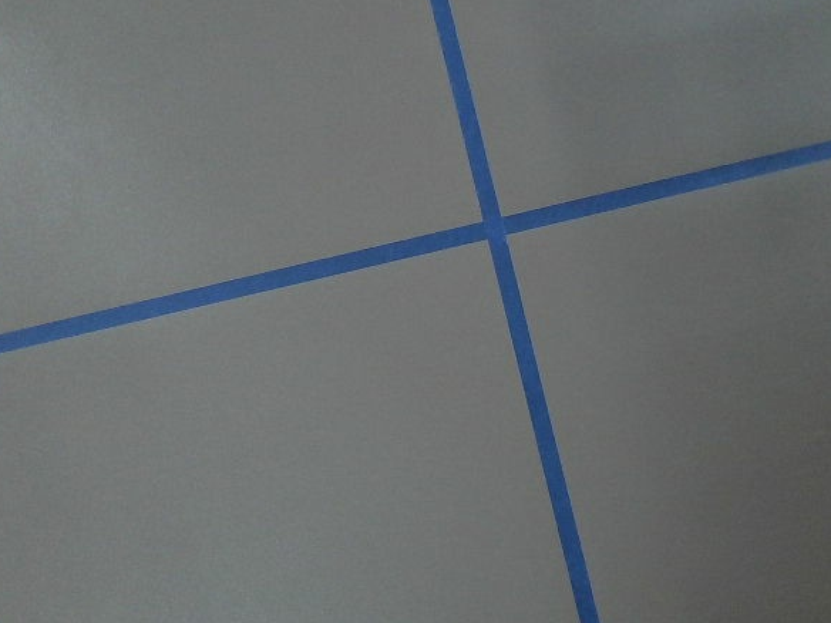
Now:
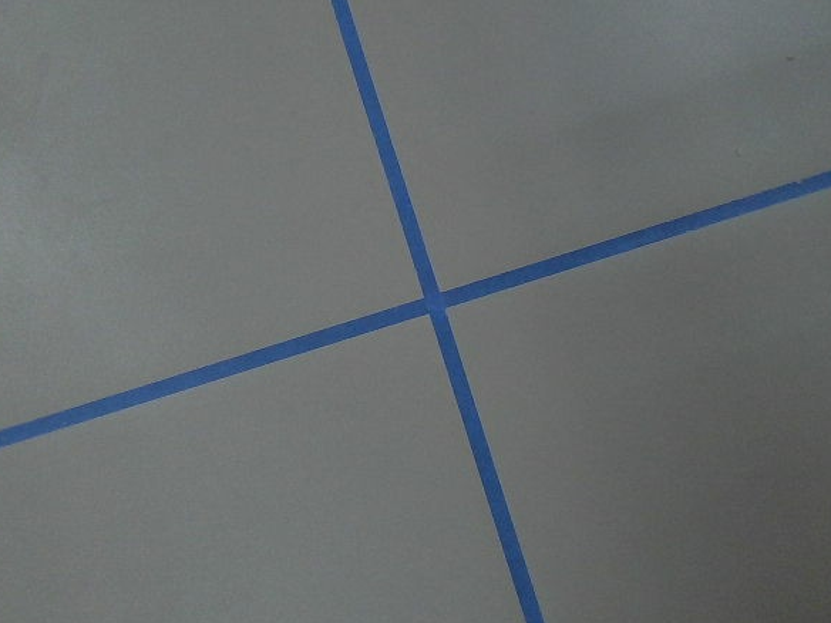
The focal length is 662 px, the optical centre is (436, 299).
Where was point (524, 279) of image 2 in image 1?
[597, 208]
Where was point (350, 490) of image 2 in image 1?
[388, 426]
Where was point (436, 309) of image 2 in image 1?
[495, 234]
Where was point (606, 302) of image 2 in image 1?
[686, 240]
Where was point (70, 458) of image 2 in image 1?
[79, 370]
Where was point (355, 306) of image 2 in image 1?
[405, 225]
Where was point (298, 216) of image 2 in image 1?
[347, 119]
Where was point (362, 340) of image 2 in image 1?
[411, 263]
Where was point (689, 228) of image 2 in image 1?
[785, 165]
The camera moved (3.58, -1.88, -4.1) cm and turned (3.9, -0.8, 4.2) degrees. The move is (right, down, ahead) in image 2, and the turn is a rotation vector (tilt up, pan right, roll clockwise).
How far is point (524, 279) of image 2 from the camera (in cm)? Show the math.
In image 1: (597, 208)
Lens distortion: small
Corrected for the turn = (597, 208) rotated by (-3.9, 0.8, -4.2) degrees = (600, 241)
Shift in x = 600 - 524 = 76 px
Pixels from centre = 600 - 436 = 164 px
Depth = (focal length * move right - pixels from centre * move ahead) / shift = (662 * 3.58 - 164 * (-4.1)) / 76 = (2369.96 - (-672.4)) / 76 = 3042.36 / 76 = 40.0 cm
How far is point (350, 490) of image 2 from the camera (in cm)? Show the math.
In image 1: (388, 426)
Lens distortion: small
Corrected for the turn = (388, 426) rotated by (-3.9, 0.8, -4.2) degrees = (408, 476)
Shift in x = 408 - 350 = 58 px
Pixels from centre = 408 - 436 = -28 px
Depth = (focal length * move right - pixels from centre * move ahead) / shift = (662 * 3.58 - (-28) * (-4.1)) / 58 = (2369.96 - 114.8) / 58 = 2255.16 / 58 = 38.9 cm
